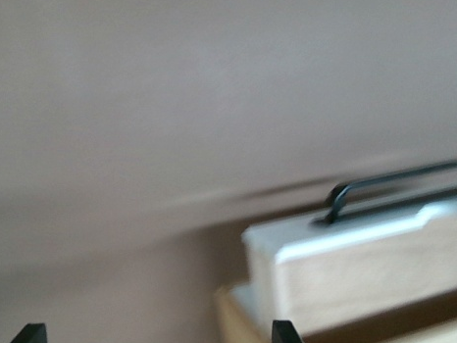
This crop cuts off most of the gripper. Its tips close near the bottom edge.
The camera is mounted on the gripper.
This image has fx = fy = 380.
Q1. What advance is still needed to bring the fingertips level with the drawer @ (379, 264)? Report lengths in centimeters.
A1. 24 centimeters or so.

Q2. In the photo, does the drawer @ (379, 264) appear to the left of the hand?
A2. nope

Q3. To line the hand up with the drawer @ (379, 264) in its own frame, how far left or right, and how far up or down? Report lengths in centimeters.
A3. It's 22 centimeters right and 4 centimeters down in the gripper's frame.

